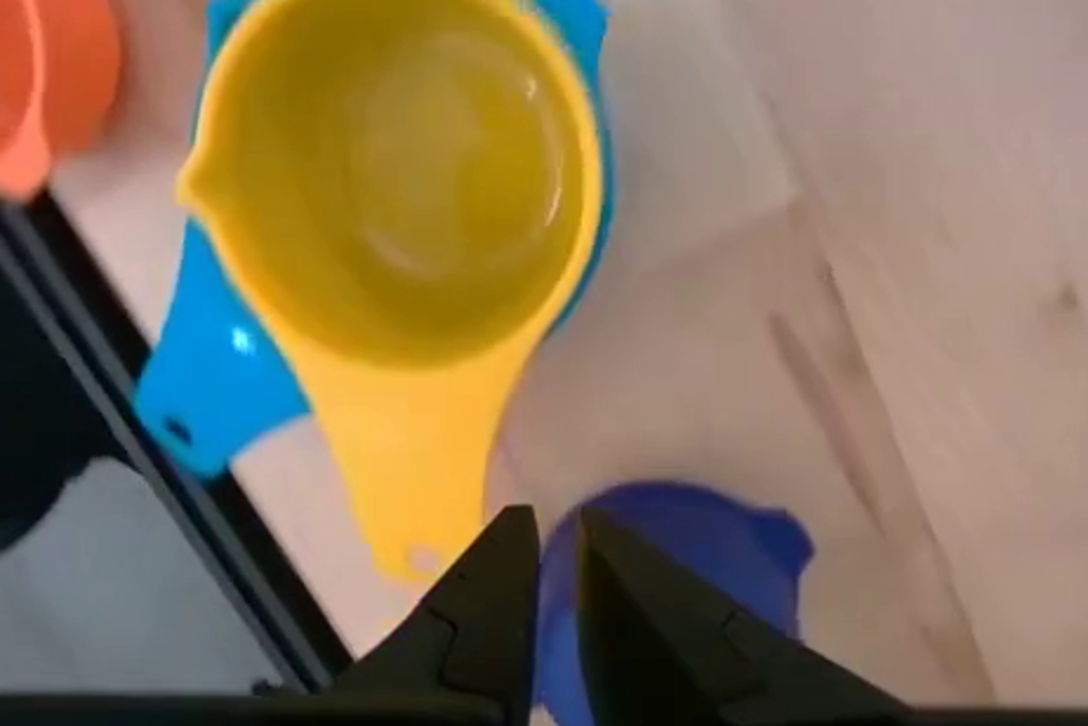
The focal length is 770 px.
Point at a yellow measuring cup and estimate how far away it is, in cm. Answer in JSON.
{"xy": [394, 177], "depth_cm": 19.1}
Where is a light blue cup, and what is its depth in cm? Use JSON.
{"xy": [220, 392], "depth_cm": 17.3}
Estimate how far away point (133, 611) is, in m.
1.339
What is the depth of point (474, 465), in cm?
16.5
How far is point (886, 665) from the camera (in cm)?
22.2
